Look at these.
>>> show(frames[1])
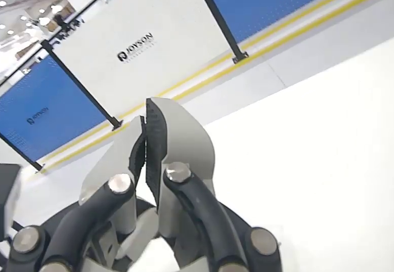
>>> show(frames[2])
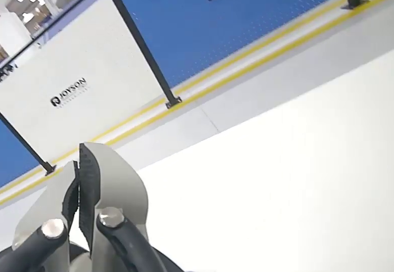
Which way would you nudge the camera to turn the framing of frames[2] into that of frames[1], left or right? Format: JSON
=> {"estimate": "left"}
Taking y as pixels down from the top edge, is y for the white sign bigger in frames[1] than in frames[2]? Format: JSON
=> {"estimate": "no"}
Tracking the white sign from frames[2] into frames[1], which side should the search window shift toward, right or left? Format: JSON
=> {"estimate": "right"}
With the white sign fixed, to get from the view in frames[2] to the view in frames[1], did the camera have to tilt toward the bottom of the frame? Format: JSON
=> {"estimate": "yes"}
